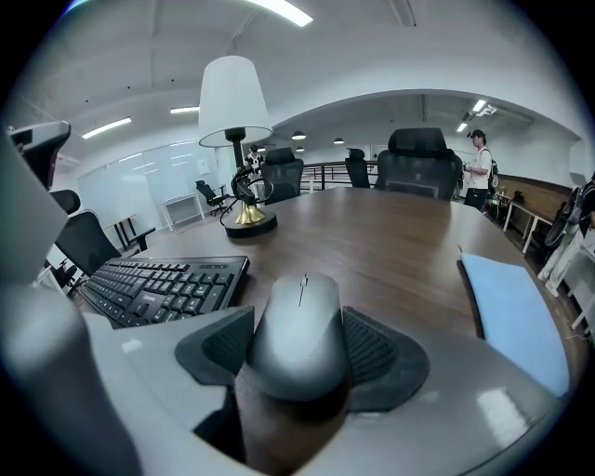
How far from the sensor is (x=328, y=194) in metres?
0.67

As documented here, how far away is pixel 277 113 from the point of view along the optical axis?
9.575ft

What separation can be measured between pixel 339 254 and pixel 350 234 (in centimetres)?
7.3

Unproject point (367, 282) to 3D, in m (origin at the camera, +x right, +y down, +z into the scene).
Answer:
(0.082, 0.052, 0.151)

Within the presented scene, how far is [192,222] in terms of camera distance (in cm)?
343.0

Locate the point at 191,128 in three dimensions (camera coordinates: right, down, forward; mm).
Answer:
(-3381, -3502, 3166)

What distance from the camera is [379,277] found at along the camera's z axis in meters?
0.15

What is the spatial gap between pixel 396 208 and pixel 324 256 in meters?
0.36

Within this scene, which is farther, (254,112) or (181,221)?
(181,221)

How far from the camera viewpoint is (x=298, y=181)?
1569mm

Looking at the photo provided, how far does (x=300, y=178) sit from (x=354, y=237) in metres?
1.49

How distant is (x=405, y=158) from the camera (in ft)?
2.18

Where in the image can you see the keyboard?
(159, 284)

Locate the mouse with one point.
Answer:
(302, 326)

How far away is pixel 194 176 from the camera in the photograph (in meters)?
3.71

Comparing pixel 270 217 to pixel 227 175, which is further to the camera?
pixel 227 175

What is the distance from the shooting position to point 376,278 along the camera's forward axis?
0.15 meters

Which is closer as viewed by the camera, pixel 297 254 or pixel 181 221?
pixel 297 254

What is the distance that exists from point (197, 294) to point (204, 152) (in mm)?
5476
